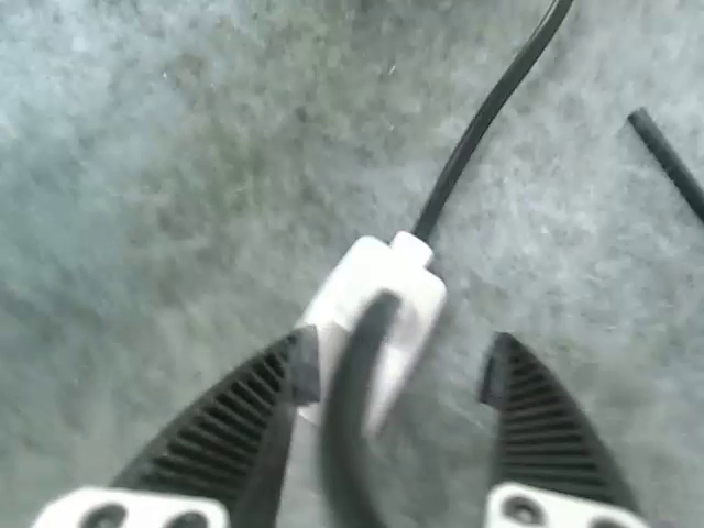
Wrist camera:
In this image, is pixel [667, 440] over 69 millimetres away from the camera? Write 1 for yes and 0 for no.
1
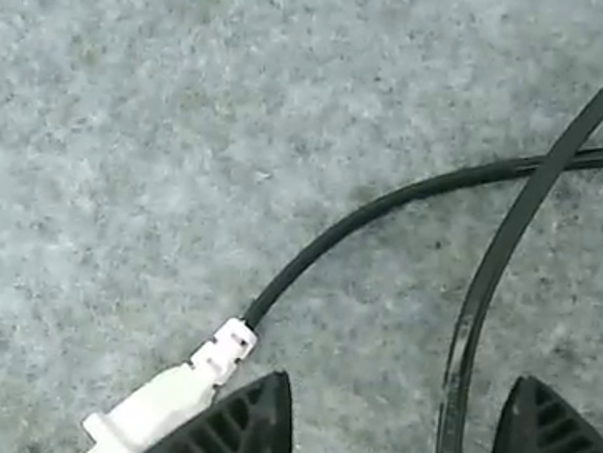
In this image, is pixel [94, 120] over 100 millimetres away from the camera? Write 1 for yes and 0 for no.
1
